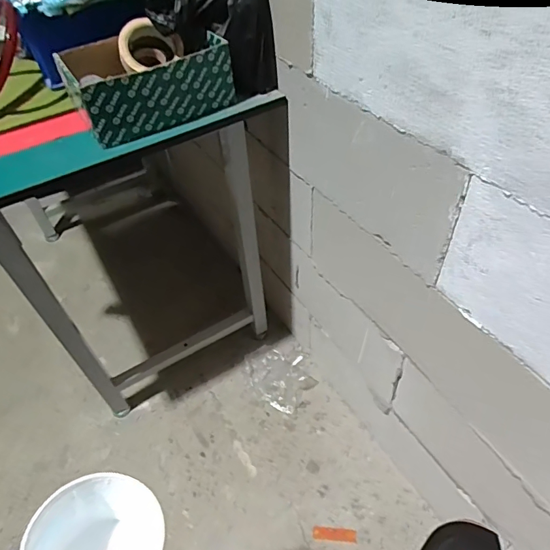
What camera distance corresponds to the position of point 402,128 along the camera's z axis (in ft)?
1.832

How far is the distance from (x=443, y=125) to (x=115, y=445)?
3.243 feet

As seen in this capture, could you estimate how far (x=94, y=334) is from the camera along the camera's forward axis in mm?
1235

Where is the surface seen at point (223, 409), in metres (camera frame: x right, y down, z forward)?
(-0.132, 0.342, 1.118)

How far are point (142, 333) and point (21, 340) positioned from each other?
30.6 centimetres

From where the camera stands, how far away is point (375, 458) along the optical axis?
1.042m

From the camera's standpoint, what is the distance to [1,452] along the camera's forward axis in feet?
3.471

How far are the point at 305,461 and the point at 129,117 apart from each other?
823 millimetres

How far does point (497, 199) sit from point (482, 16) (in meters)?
0.181

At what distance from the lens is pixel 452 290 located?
1.998 ft

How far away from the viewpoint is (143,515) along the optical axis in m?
0.452

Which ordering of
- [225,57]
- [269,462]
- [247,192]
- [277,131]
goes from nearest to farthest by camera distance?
1. [225,57]
2. [277,131]
3. [247,192]
4. [269,462]

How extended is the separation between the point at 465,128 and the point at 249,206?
52.5 centimetres

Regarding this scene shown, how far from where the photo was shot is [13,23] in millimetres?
688

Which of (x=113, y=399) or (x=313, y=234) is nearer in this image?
(x=313, y=234)

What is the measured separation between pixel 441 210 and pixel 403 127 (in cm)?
11.5

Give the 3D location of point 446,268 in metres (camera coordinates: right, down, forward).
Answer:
(0.234, -0.008, 0.602)

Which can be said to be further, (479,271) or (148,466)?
(148,466)

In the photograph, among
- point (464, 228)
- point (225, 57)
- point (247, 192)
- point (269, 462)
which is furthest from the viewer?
point (269, 462)

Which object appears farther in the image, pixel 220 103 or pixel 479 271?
pixel 220 103

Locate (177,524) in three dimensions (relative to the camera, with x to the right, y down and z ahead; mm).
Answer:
(-206, 528, 931)

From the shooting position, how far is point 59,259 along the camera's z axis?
1.373 meters

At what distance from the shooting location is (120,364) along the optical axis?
1.189 m
